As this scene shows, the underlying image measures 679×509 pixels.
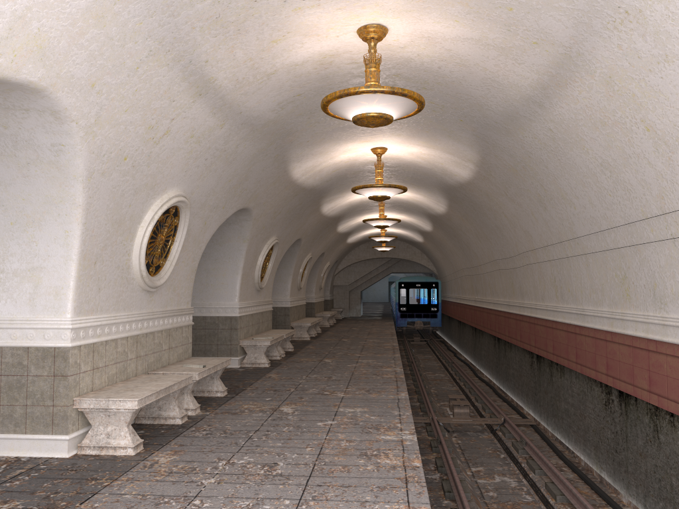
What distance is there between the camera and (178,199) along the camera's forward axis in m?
6.80

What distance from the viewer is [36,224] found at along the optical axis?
524cm

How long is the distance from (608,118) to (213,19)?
11.9 ft

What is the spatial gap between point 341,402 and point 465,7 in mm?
4985

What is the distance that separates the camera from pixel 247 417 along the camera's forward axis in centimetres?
685

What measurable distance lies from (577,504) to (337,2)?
230 inches

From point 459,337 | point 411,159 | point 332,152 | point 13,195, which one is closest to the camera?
point 13,195

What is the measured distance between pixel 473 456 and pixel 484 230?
226 inches

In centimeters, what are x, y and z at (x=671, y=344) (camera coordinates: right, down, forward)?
(321, 87, 569)

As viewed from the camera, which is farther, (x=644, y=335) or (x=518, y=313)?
(x=518, y=313)

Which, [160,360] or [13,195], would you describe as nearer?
[13,195]

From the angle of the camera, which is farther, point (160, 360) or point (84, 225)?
point (160, 360)

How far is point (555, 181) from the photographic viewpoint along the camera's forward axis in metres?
7.60

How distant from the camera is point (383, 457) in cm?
520

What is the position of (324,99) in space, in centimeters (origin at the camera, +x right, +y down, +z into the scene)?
(-14, -145, 549)

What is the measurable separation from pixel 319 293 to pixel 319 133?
16.2 metres

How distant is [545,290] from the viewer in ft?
33.2

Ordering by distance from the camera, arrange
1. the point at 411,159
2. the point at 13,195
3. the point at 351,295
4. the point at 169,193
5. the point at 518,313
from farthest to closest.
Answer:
the point at 351,295 > the point at 518,313 > the point at 411,159 > the point at 169,193 > the point at 13,195

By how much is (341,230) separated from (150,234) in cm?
1421

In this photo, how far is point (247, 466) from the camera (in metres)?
4.94

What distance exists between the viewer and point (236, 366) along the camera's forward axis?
441 inches

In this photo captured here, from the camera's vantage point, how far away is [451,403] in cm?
1252

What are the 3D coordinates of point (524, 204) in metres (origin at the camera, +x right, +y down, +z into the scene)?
(2.97, -0.80, 9.45)
